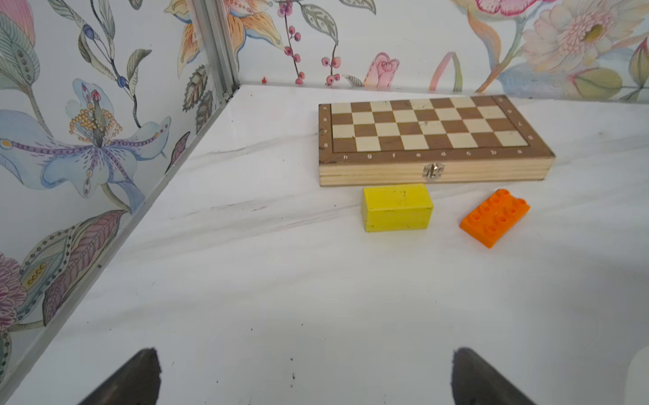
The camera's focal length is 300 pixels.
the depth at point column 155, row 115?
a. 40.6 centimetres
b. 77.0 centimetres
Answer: a.
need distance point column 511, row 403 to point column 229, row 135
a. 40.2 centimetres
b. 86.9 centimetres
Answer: a.
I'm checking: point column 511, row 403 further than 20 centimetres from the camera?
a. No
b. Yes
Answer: a.
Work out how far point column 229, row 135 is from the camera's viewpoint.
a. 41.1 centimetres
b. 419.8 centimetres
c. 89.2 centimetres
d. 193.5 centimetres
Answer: a.
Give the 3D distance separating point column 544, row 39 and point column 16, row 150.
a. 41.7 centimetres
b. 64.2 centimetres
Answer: b.
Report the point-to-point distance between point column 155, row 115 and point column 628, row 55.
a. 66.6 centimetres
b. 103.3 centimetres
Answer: a.
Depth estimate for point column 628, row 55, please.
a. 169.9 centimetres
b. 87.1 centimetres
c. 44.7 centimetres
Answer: c.
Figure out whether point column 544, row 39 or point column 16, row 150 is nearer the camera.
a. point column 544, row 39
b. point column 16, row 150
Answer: b.
